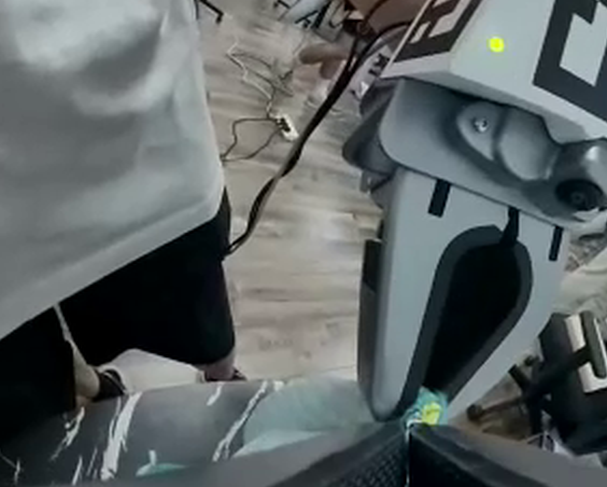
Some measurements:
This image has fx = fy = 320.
**Question:** What distance is there between point (184, 238) and point (455, 121) in mm? Leave out the unit.
**Answer:** 321

**Question:** Measure the straight-line distance from point (586, 397) to point (390, 345). Give it in mm. Leave out the unit.
**Answer:** 1362

**Question:** How far away from the viewer does point (390, 345) sit in mm? Leave out the unit.
**Answer:** 111

**Question:** Work out whether point (455, 121) or point (586, 397) is the more distant one.
**Answer:** point (586, 397)

**Question:** For this image, determine the depth of point (194, 434). Give it in mm. Leave out the unit.
**Answer:** 279

**Question:** Which one is farther, camera-wise: point (242, 367) or point (418, 160)?
**Answer:** point (242, 367)

**Question:** Is point (184, 238) less than 200 mm away from where the picture was taken?
**Answer:** no

**Question:** Let me check the distance from point (194, 434) to point (418, 160). Give it in mm. Leave out the unit.
**Answer:** 302

